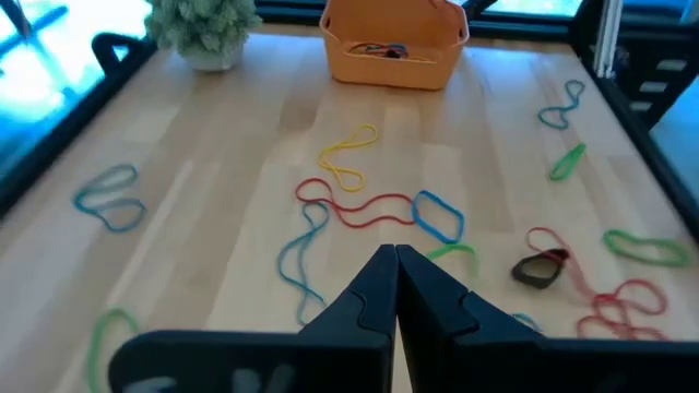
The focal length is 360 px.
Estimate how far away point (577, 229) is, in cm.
36.9
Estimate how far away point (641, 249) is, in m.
0.355
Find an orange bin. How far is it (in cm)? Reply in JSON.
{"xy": [423, 25], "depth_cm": 56.8}
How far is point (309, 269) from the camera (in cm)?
33.1
